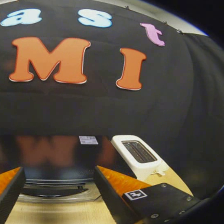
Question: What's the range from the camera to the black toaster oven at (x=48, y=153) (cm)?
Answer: Approx. 27.9 centimetres.

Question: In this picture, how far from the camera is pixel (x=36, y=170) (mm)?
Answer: Approx. 207 millimetres.

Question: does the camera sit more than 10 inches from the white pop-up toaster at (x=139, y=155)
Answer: Yes.

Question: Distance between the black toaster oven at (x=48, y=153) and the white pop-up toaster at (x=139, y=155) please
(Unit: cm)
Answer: Approx. 31.0 centimetres.

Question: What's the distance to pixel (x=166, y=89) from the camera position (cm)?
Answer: Approx. 87.6 centimetres.

